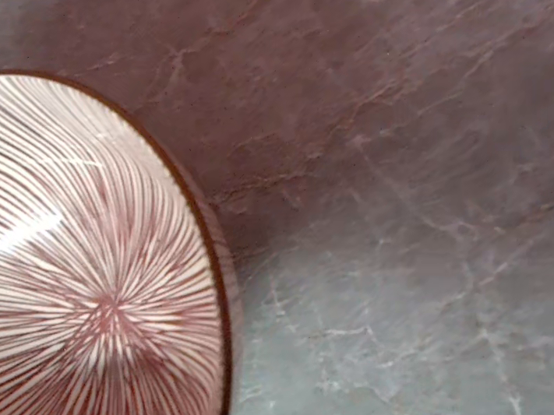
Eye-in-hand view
Operator: How far off is the point at (x=276, y=196) from whoever took this picture (meters)?
Robot: approx. 0.164 meters
Operator: How far from the camera would you say the point at (x=533, y=129) is (meters)?
Robot: approx. 0.143 meters
Operator: Which would the camera see as farther away: the point at (x=474, y=26) or the point at (x=216, y=275)?
Robot: the point at (x=474, y=26)
